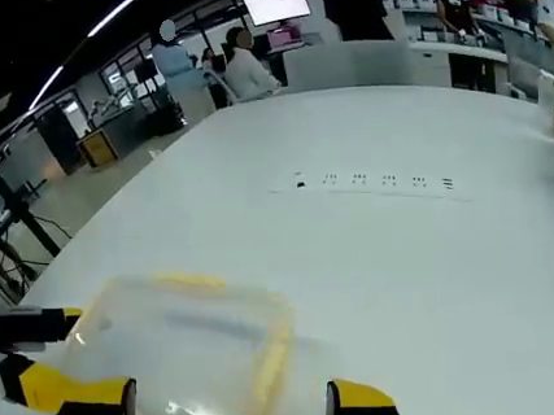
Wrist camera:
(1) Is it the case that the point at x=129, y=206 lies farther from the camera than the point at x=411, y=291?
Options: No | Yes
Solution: Yes
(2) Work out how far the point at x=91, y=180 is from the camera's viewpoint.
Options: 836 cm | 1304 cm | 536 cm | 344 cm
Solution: 344 cm
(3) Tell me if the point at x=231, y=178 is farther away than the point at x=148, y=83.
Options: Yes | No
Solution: No
